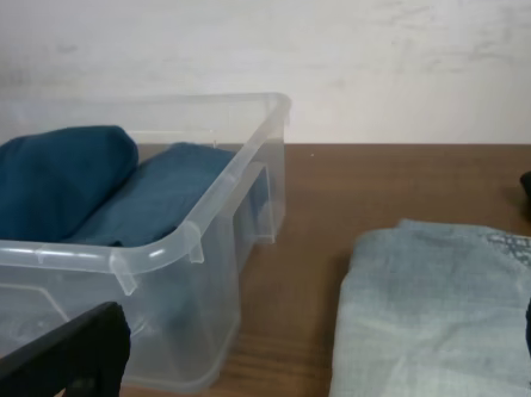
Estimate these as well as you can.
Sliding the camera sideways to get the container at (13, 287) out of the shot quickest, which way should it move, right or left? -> right
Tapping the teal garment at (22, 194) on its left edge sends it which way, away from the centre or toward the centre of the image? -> toward the centre
